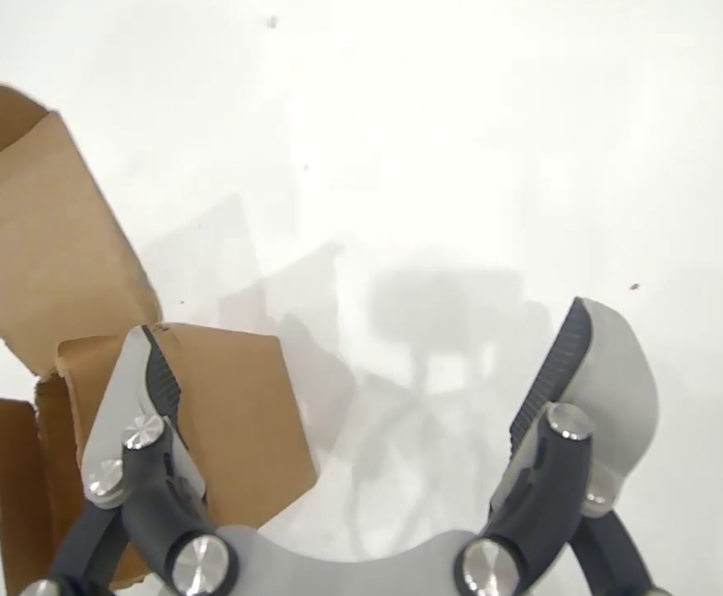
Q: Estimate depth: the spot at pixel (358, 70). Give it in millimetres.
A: approximately 218 millimetres
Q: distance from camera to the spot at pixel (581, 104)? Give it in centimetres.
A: approximately 18.3 centimetres
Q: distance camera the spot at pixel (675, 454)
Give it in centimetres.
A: approximately 15.6 centimetres
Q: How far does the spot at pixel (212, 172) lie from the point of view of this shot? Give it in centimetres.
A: approximately 23.7 centimetres
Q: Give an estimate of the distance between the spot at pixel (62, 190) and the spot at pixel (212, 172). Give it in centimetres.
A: approximately 11.3 centimetres
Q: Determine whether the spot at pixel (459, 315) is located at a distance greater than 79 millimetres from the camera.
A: yes
